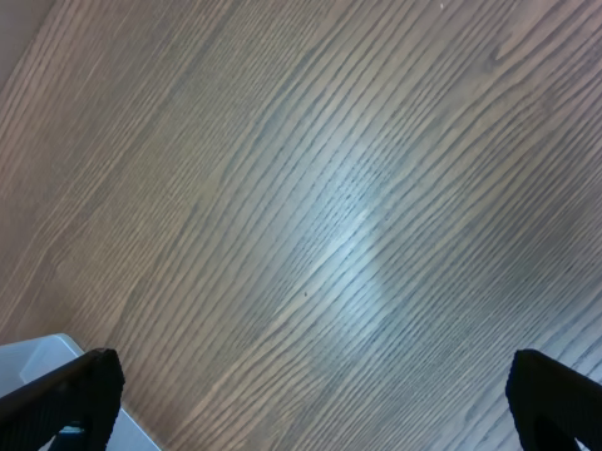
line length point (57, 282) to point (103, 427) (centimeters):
39.0
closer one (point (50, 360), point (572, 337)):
point (572, 337)
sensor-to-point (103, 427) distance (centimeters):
9.1
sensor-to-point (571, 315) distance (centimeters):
29.2
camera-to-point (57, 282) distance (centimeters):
42.1
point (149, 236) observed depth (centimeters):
38.8
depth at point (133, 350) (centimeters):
39.8
